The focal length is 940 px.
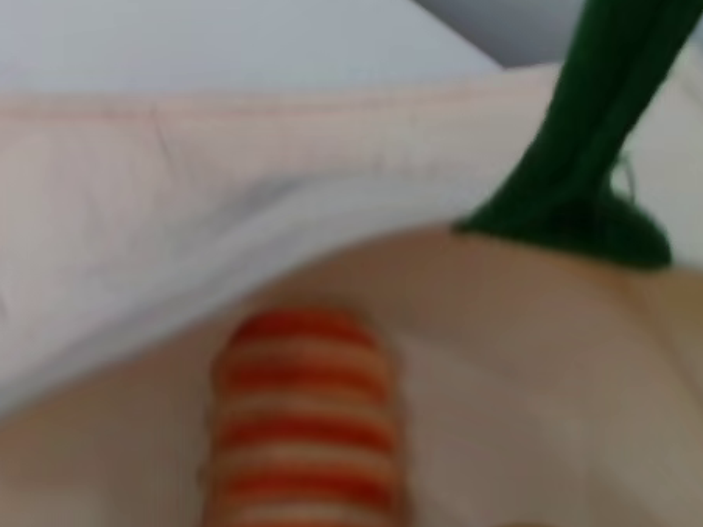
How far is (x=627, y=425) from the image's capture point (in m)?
0.337

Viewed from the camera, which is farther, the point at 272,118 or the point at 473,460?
the point at 272,118

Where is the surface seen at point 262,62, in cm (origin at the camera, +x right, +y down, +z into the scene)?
(-4.3, -9.7, 45.1)

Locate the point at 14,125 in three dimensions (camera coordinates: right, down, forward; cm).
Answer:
(-14.7, -6.1, 41.3)

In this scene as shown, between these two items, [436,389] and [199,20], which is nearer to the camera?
[436,389]

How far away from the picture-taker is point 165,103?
42.4 cm

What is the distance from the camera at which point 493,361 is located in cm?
35.2

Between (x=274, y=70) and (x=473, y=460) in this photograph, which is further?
(x=274, y=70)

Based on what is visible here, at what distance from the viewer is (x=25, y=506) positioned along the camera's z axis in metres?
0.310

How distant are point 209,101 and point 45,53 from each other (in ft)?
0.302

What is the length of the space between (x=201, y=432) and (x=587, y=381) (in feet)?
0.460

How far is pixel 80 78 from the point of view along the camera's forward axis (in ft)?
1.454

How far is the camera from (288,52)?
0.456 meters

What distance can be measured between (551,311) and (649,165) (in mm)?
86

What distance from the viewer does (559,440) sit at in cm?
33.4

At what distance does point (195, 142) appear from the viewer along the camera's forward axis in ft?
1.341

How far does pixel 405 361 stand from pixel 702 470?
0.354ft
